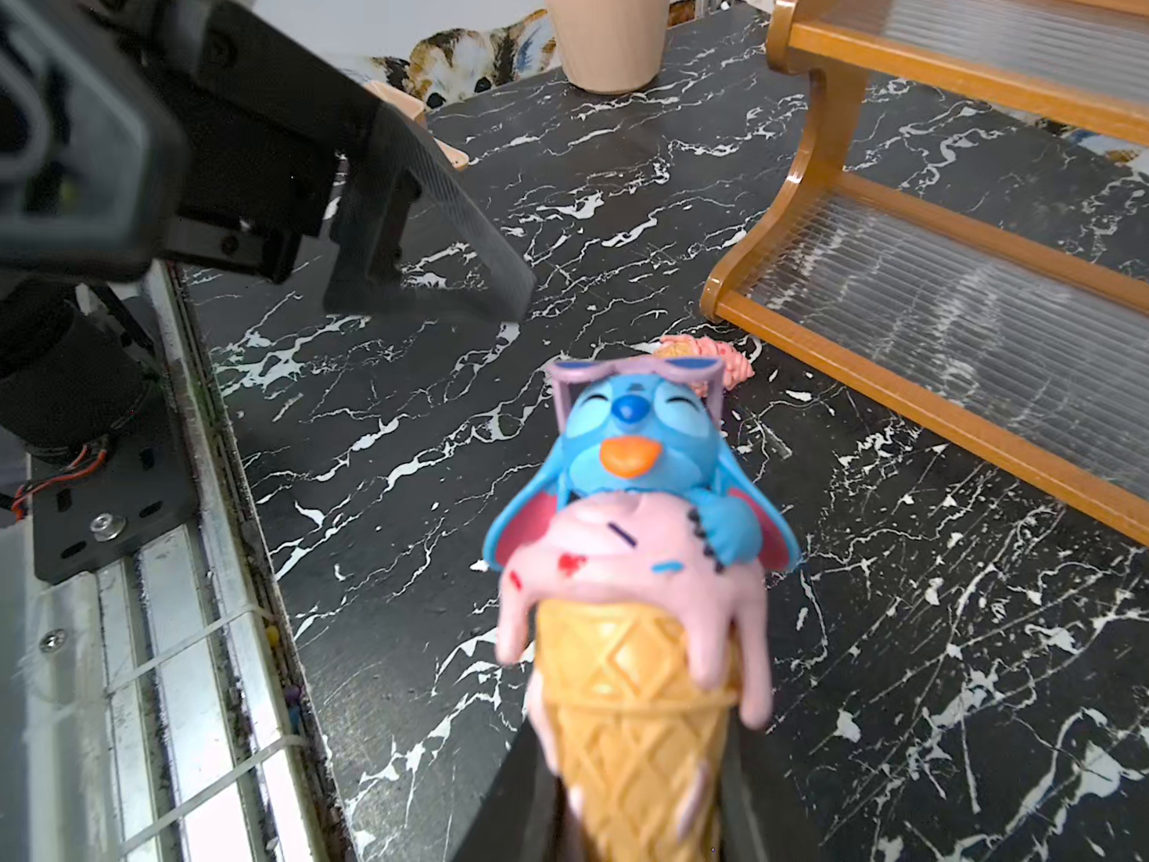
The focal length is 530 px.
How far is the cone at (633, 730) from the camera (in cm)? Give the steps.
True size ≈ 2.2 cm
Opposite edges: (554, 730), (726, 730)
Size in pixels = 726 - 554 = 172 px
Distance = focal length · true size / size in pixels = 530 · 2.2 / 172 = 6.8 cm
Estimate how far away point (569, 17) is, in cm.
50.3
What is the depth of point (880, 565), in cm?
26.4
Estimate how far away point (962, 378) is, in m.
0.33
